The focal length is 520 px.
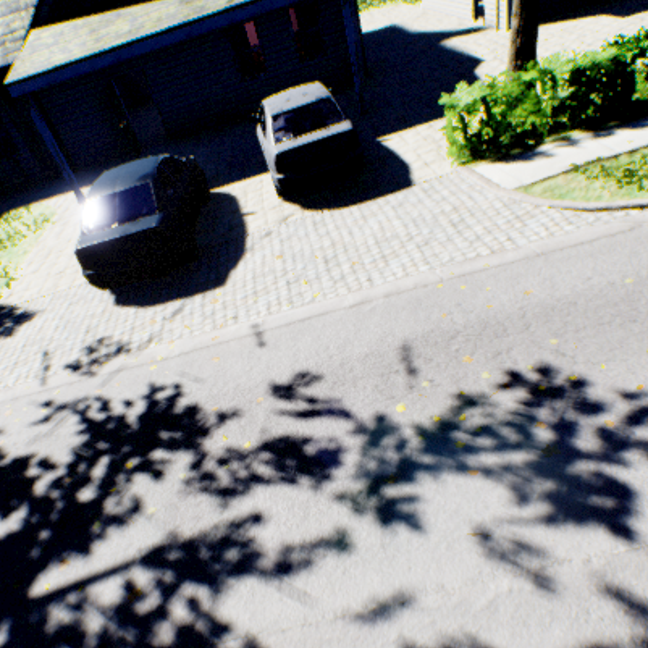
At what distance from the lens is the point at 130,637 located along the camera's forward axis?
4.13m

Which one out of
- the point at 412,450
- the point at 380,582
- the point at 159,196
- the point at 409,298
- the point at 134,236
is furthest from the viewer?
the point at 159,196

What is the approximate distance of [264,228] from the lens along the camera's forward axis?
10607mm

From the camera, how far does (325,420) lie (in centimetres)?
576

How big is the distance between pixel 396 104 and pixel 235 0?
485cm

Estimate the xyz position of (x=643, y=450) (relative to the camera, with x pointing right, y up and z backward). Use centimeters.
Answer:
(281, -114, -458)

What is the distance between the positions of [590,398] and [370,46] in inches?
853

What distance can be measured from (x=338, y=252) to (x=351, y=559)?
18.3 feet

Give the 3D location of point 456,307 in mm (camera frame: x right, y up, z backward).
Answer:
(1715, 165, -6905)

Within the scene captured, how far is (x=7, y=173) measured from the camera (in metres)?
18.7

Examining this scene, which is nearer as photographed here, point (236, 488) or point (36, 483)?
point (236, 488)

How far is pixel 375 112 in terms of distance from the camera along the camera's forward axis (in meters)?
15.2

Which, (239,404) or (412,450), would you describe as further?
(239,404)

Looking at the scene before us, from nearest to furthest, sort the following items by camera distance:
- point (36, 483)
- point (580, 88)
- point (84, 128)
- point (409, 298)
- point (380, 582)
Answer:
point (380, 582) < point (36, 483) < point (409, 298) < point (580, 88) < point (84, 128)

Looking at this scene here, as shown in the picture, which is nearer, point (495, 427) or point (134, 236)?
point (495, 427)

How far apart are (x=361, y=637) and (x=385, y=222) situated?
7052 millimetres

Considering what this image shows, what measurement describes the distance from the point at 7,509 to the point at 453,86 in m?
14.7

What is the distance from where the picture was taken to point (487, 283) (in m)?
7.19

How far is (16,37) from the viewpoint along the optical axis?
17.1 meters

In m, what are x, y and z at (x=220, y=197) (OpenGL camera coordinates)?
(-2.51, 2.93, -12.78)

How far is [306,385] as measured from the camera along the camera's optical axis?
635 centimetres

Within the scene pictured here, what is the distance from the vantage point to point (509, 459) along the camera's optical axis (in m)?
4.79

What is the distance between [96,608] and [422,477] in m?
3.30
